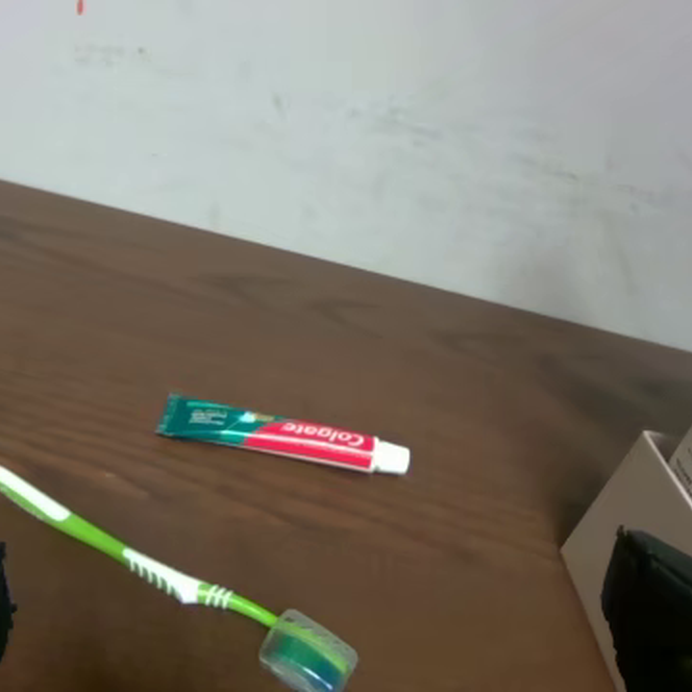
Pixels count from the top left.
Taking min over x of the image's centre point and the toothpaste tube, which would be picked, the centre or the object? The object
Should the operator aim the camera further left or right to push the toothpaste tube out of the frame sooner? Right
